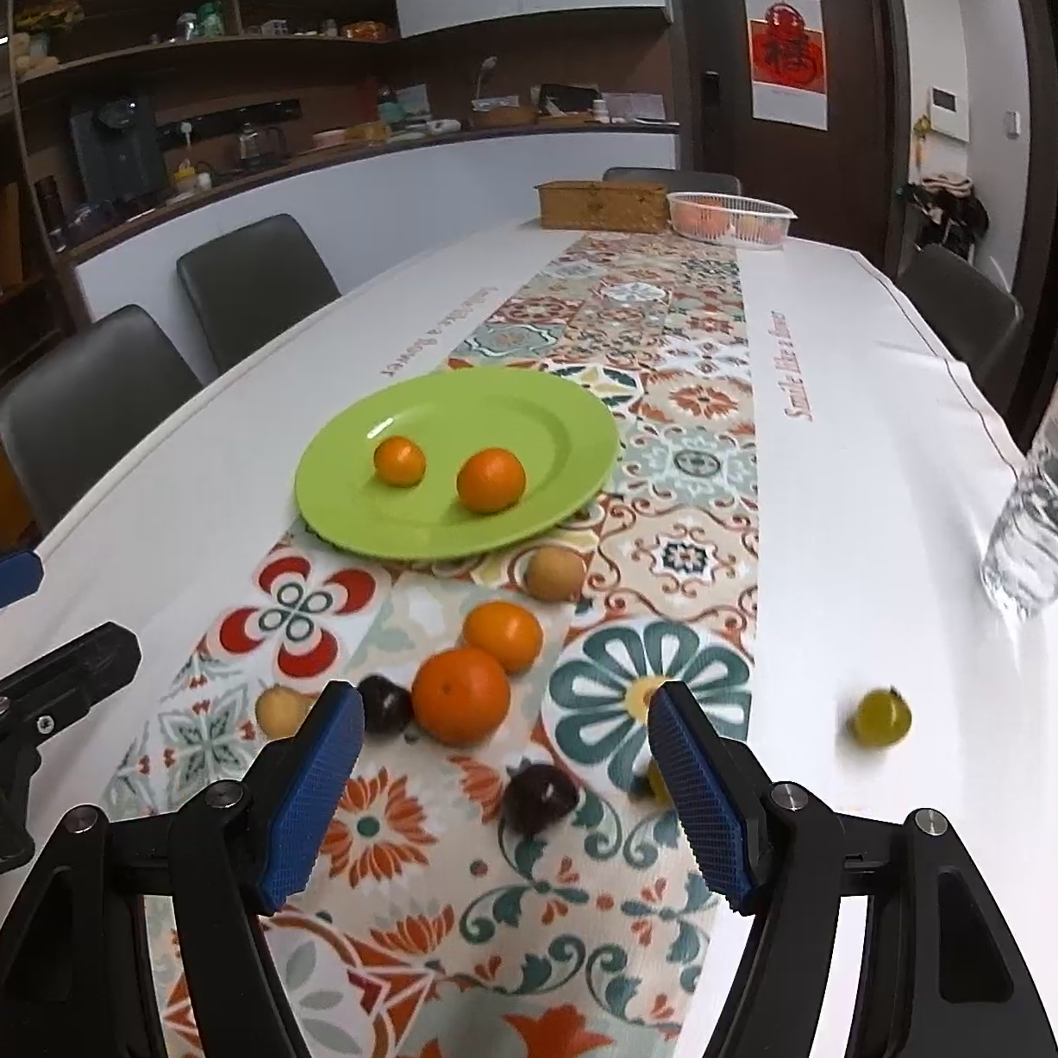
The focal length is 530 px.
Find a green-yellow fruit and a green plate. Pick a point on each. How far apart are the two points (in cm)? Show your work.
Green-yellow fruit: at (880, 716), depth ≈ 17.6 cm
Green plate: at (361, 521), depth ≈ 31.0 cm
Offset in the image plane ≈ 25.9 cm
Depth offset = 31.0 − 17.6 = 13.4 cm
Distance = √(offset in the image plane² + depth offset²) = √(25.9² + 13.4²) = 29.2 cm
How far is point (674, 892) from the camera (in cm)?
16.1
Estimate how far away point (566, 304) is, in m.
0.59
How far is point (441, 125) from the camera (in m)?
1.67
